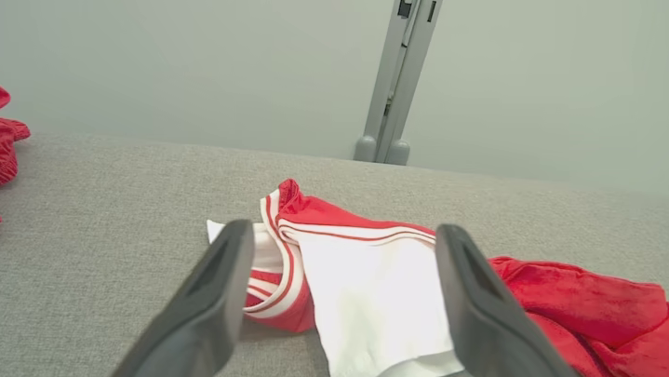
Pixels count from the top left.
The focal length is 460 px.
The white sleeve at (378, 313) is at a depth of 27.1 cm.
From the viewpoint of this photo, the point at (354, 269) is 29.0 cm away.
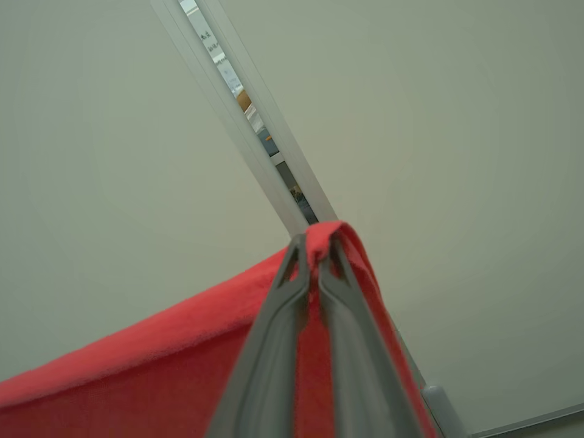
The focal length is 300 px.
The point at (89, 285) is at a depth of 60.7 cm.
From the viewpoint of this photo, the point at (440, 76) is 44.0 cm away.
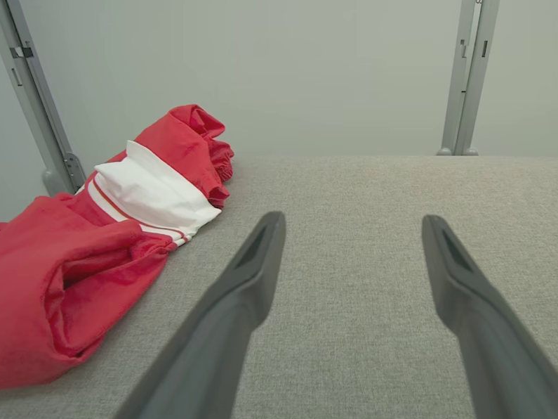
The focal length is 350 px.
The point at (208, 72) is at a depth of 84.3 cm.
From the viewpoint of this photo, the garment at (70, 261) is 24.8 cm away.
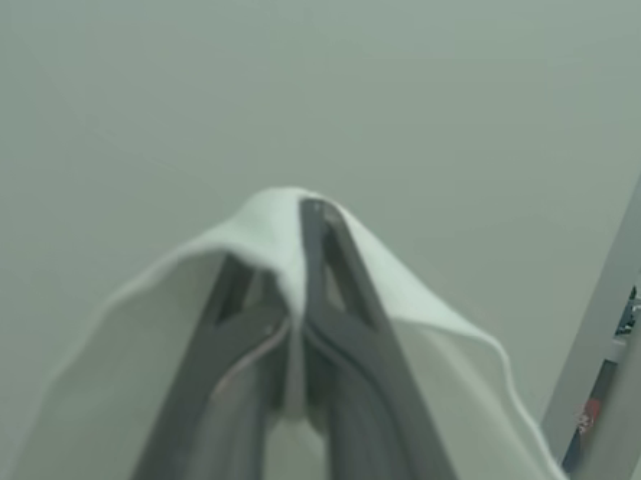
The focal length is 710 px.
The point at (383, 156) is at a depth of 53.7 cm.
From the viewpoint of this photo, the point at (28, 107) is 50.3 cm away.
